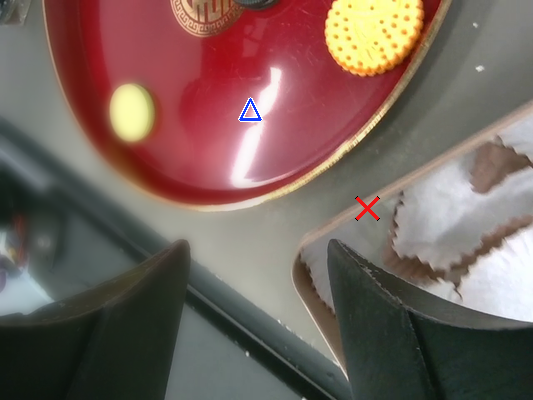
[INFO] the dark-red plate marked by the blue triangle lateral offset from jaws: Left: 7 mm.
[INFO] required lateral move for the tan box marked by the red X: Right.
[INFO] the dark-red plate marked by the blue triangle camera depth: 214 mm.
